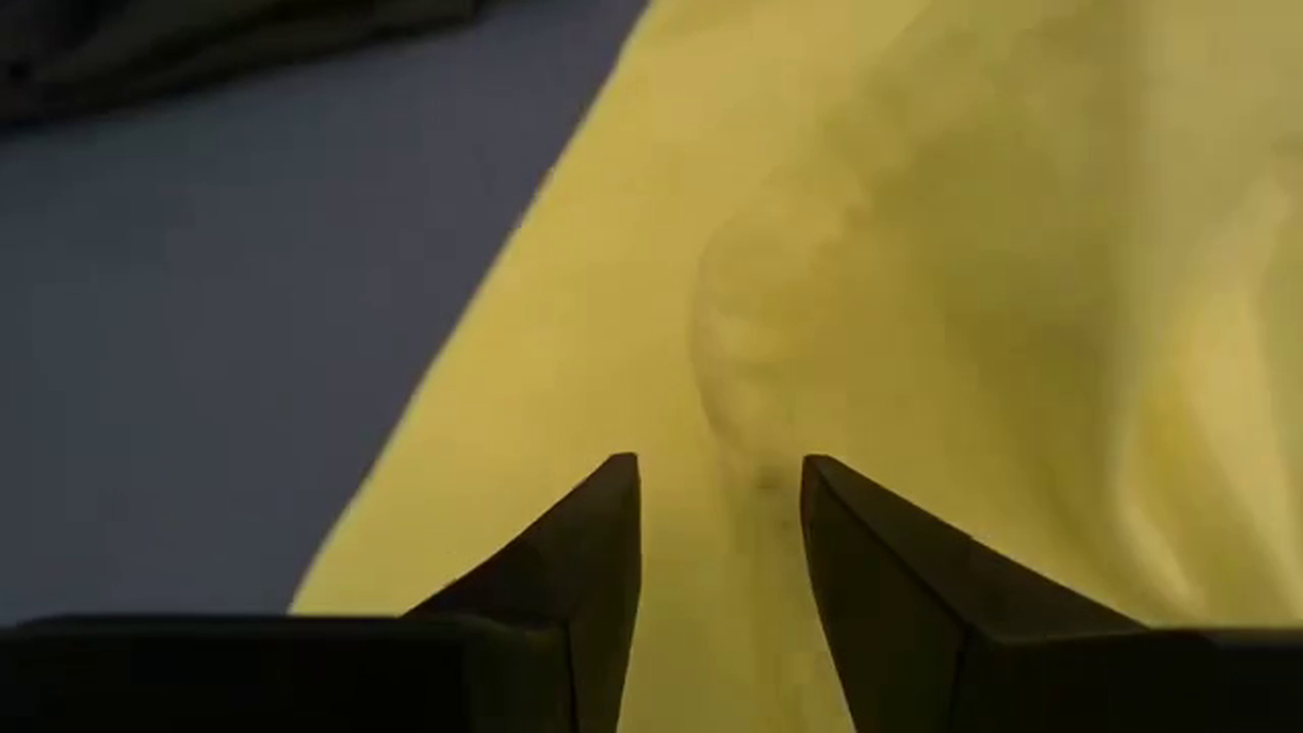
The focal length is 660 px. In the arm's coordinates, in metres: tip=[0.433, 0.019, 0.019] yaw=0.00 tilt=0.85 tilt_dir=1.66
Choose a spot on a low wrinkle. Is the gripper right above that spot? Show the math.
Low wrinkle: at (735, 387)
Spot straight below the gripper: (719, 518)
Error right in the picture ≈ 0.005 m
Error up in the picture ≈ 0.028 m
Picture right, in the arm's axes = (cos(yaw), sin(yaw)) = (cos(0.00), sin(0.00)) = (1.000, 0.000)
Picture up, in the arm's axes = (-sin(yaw), cos(yaw)) = (0.000, 1.000)
Move = error right × picture right + error up × picture up = 0.005 × (1.000, 0.000) + 0.028 × (0.000, 1.000) = (0.005, 0.028) m
Goal = tip + move = (0.433, 0.019) + (0.005, 0.028) = (0.438, 0.047) m
Length of the move = √(0.005² + 0.028²) = 0.028 m
Lined up (within 0.02 m)? 0.028 ≥ 0.02, so no
